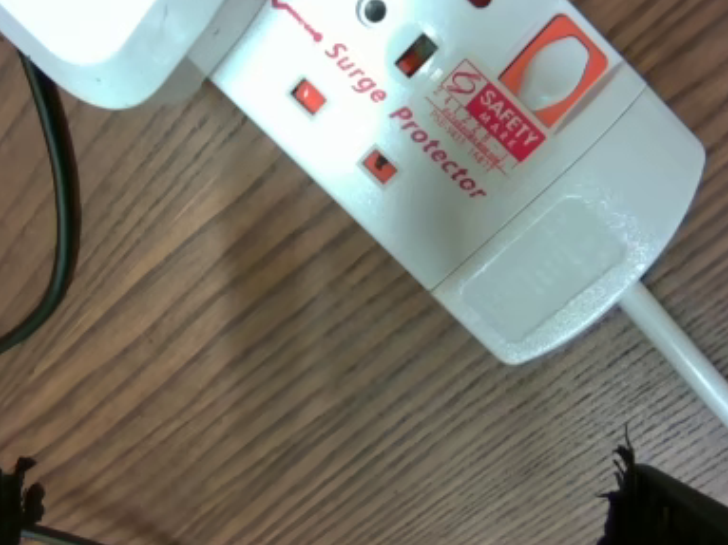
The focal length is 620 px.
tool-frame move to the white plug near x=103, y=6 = Left by 0.037 m, up by 0.068 m and forward by 0.042 m
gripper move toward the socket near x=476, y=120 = Right by 0.033 m, up by 0.045 m and forward by 0.061 m
